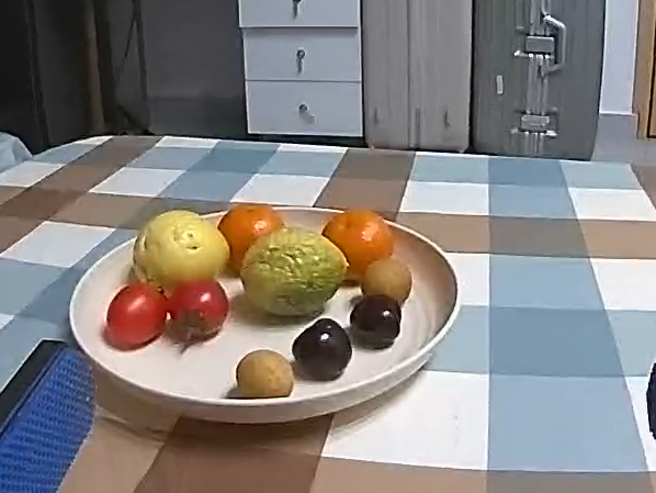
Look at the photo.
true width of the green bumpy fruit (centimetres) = 4.7
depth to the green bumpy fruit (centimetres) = 32.4
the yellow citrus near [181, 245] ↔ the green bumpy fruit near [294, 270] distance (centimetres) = 6.5
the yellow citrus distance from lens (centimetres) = 34.0
